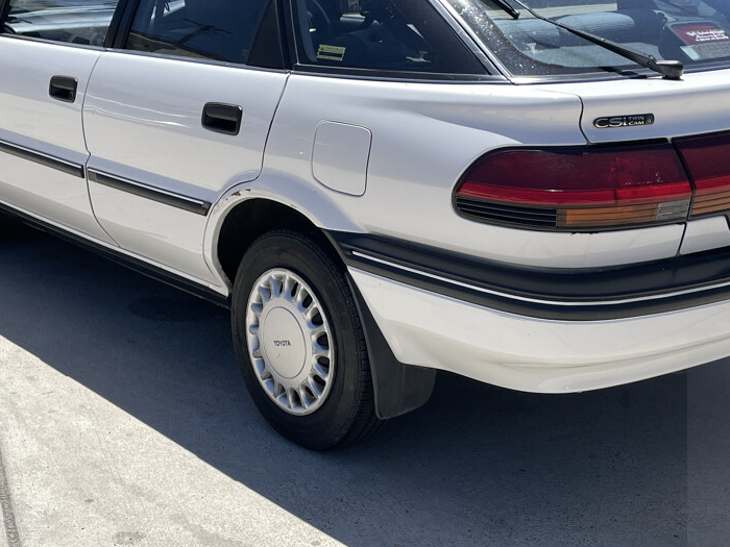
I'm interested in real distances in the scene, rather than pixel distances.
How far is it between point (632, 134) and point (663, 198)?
177 mm

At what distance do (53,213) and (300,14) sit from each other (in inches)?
62.8

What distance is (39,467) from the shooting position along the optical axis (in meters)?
3.58

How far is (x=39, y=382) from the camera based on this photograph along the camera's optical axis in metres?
4.18

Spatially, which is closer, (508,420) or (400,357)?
(400,357)

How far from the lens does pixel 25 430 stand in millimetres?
3811

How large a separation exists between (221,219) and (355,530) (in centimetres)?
108

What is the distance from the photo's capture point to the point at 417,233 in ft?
10.1

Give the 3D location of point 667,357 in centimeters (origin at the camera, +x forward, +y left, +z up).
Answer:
(304, -79, -22)

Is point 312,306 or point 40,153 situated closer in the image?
point 312,306

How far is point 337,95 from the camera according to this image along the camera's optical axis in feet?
10.8

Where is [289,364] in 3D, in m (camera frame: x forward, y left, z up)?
(3.62, 0.23, -0.28)

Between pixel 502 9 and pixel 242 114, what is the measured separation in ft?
2.76

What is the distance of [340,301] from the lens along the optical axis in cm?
334

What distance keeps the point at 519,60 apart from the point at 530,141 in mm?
324

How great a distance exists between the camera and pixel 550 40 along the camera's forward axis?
323cm

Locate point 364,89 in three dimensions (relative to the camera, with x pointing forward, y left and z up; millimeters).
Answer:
(3223, 1, 506)

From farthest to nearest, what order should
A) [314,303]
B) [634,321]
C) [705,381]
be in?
[705,381] → [314,303] → [634,321]

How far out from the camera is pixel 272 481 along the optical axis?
350cm

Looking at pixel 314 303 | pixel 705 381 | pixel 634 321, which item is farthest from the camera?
pixel 705 381

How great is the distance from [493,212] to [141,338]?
2.12 meters

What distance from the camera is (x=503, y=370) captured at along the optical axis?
9.98ft

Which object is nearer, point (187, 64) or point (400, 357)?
point (400, 357)
